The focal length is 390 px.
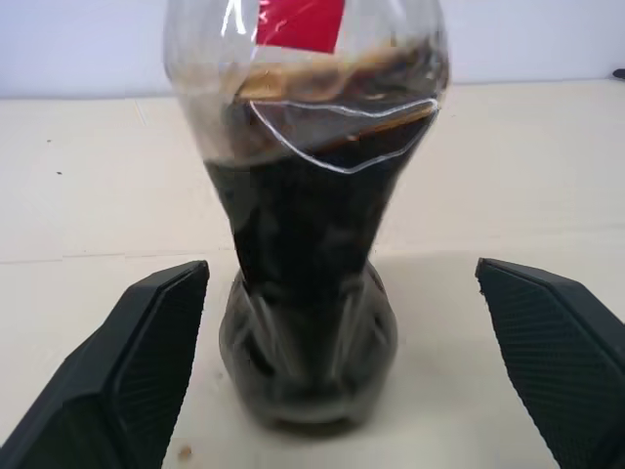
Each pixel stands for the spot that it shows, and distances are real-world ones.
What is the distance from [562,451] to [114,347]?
8.2 centimetres

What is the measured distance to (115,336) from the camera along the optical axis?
65 millimetres

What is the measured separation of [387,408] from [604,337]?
0.062 meters

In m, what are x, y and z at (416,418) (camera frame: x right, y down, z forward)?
(0.028, 0.049, 0.103)

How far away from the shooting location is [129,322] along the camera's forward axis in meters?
0.067

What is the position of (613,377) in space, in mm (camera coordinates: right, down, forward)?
(47, 22, 59)

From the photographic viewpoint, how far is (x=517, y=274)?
0.086 m

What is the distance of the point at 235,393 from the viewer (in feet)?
0.369

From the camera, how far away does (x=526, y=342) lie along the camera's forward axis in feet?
0.261

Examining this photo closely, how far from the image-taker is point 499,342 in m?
0.090

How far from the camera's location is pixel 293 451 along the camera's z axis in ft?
0.337

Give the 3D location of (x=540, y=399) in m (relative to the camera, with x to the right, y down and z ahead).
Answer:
(0.044, 0.032, 0.074)

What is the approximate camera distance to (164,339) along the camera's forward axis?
0.241 feet

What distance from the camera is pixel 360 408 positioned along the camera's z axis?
0.103 metres

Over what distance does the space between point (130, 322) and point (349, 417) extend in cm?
6.5
